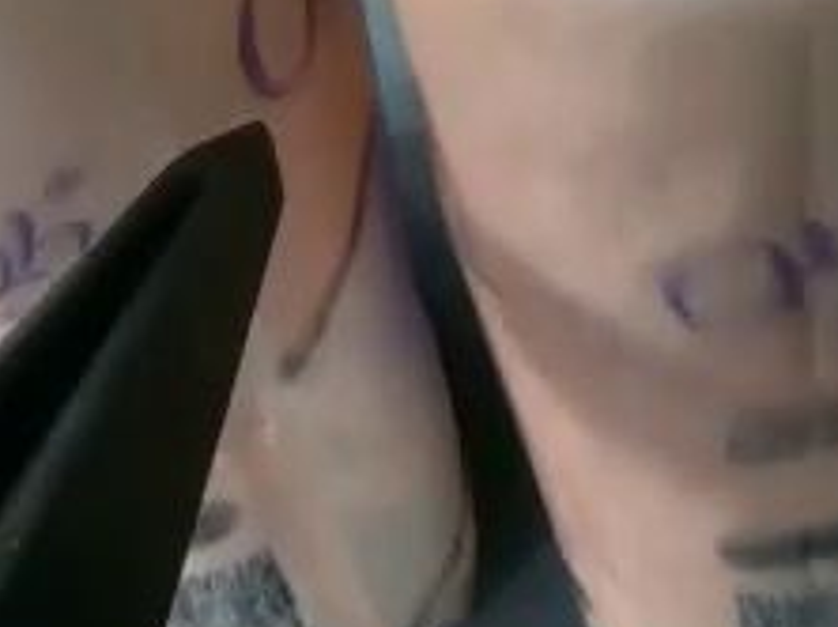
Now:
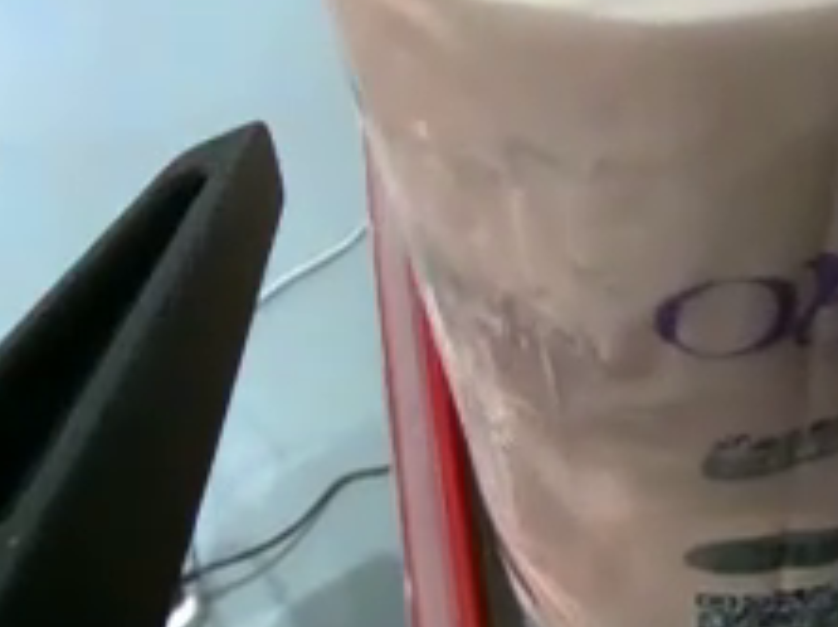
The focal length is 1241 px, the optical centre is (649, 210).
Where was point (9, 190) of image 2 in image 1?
out of view
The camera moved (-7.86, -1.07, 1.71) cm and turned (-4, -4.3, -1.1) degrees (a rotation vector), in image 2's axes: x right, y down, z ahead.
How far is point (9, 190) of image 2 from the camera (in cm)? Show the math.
Same point in image 1: out of view, so can't triangulate
Depth by eye ≈ 151.7 cm
